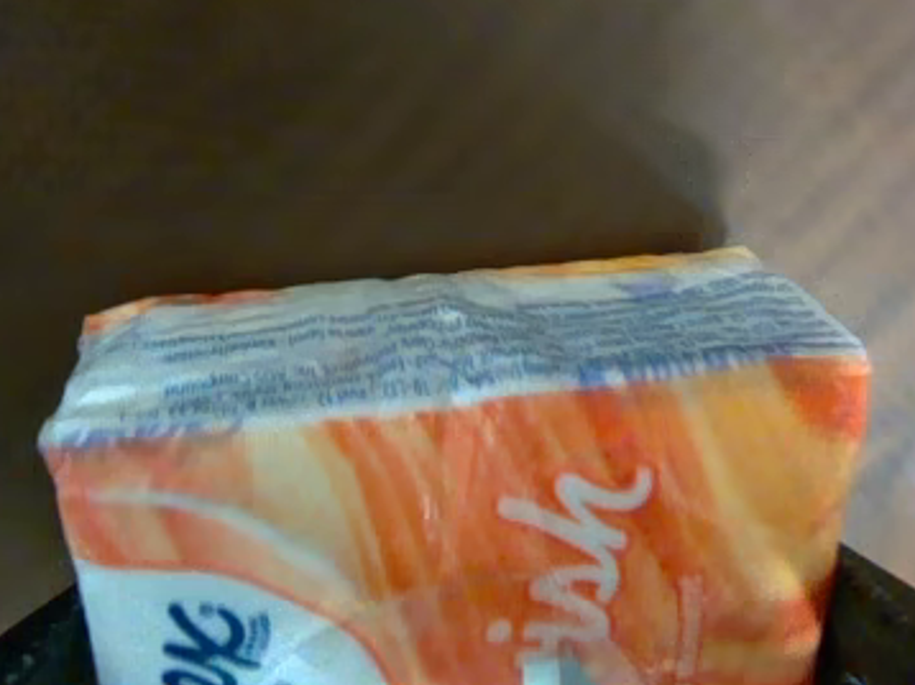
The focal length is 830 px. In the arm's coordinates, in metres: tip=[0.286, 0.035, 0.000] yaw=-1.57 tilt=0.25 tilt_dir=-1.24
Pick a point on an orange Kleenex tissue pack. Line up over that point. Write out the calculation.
Orange Kleenex tissue pack: pixel (458, 507)
Where the gripper would land: (448, 625)
Gap right in the picture ≈ -0.003 m
Gap up in the picture ≈ 0.026 m
Picture right, in the arm's axes = (cos(yaw), sin(yaw)) = (cos(-1.57), sin(-1.57)) = (0.001, -1.000)
Picture up, in the arm's axes = (-sin(yaw), cos(yaw)) = (1.000, 0.001)
Move = gap right * picture right + gap up * picture up = -0.003 * (0.001, -1.000) + 0.026 * (1.000, 0.001) = (0.026, 0.003) m
Target = tip + move = (0.286, 0.035) + (0.026, 0.003) = (0.312, 0.038) m
Distance to move = sqrt(0.026^2 + 0.003^2) = 0.026 m
Already lined up (within 0.02 m)? 0.026 >= 0.02, so no
